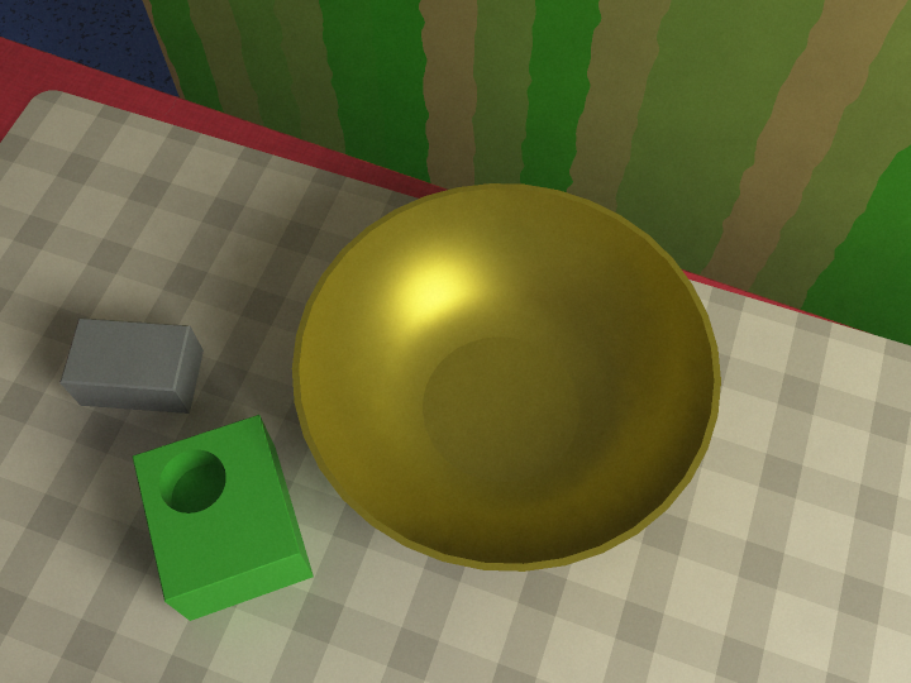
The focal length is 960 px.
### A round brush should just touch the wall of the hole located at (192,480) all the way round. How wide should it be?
1.1 inches

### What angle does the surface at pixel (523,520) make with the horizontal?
37°

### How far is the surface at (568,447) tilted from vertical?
84°

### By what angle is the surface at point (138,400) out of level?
90°

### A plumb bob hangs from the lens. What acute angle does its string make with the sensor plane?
63°

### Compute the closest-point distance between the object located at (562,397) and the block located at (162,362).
2.5 inches

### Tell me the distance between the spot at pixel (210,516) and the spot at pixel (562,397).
6.7 inches

